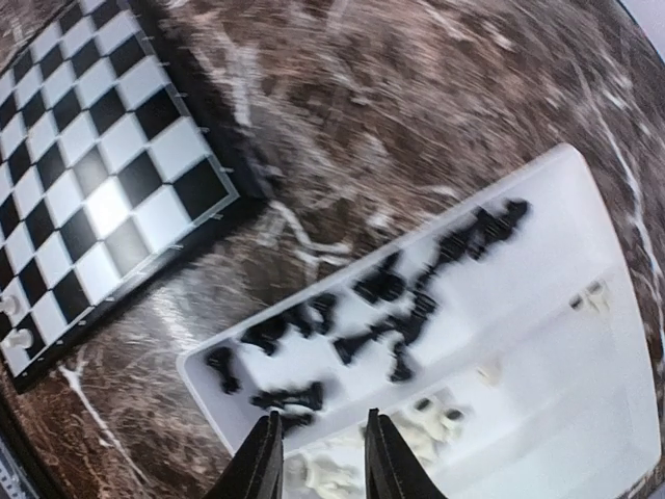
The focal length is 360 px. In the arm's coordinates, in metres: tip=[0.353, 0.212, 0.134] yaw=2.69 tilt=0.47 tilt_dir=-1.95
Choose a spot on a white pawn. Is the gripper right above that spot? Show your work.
White pawn: at (19, 338)
Where the gripper would land: (332, 343)
Error right in the image ≈ -0.245 m
Error up in the image ≈ -0.013 m
Image right, in the arm's axes = (cos(yaw), sin(yaw)) = (cos(2.69), sin(2.69)) = (-0.900, 0.436)
Image up, in the arm's axes = (-sin(yaw), cos(yaw)) = (-0.436, -0.900)
Move = error right · image right + error up · image up = -0.245 · (-0.900, 0.436) + (-0.013) · (-0.436, -0.900) = (0.226, -0.095) m
Goal = tip + move = (0.353, 0.212) + (0.226, -0.095) = (0.579, 0.117) m
Length of the move = √(0.226² + (-0.095)²) = 0.245 m
Lined up (within 0.02 m)? 0.245 ≥ 0.02, so no
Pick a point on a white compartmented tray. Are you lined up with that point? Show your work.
White compartmented tray: at (564, 426)
Where the gripper would land: (332, 343)
Error right in the image ≈ 0.173 m
Error up in the image ≈ -0.077 m
Image right, in the arm's axes = (cos(yaw), sin(yaw)) = (cos(2.69), sin(2.69)) = (-0.900, 0.436)
Image up, in the arm's axes = (-sin(yaw), cos(yaw)) = (-0.436, -0.900)
Move = error right · image right + error up · image up = 0.173 · (-0.900, 0.436) + (-0.077) · (-0.436, -0.900) = (-0.122, 0.145) m
Goal = tip + move = (0.353, 0.212) + (-0.122, 0.145) = (0.231, 0.357) m
Length of the move = √((-0.122)² + 0.145²) = 0.189 m
Lined up (within 0.02 m)? 0.189 ≥ 0.02, so no
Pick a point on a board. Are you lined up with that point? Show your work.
Board: at (123, 174)
Where the gripper would land: (332, 343)
Error right in the image ≈ -0.136 m
Error up in the image ≈ 0.105 m
Image right, in the arm's axes = (cos(yaw), sin(yaw)) = (cos(2.69), sin(2.69)) = (-0.900, 0.436)
Image up, in the arm's axes = (-sin(yaw), cos(yaw)) = (-0.436, -0.900)
Move = error right · image right + error up · image up = -0.136 · (-0.900, 0.436) + 0.105 · (-0.436, -0.900) = (0.077, -0.154) m
Goal = tip + move = (0.353, 0.212) + (0.077, -0.154) = (0.430, 0.058) m
Length of the move = √(0.077² + (-0.154)²) = 0.172 m
Lined up (within 0.02 m)? 0.172 ≥ 0.02, so no
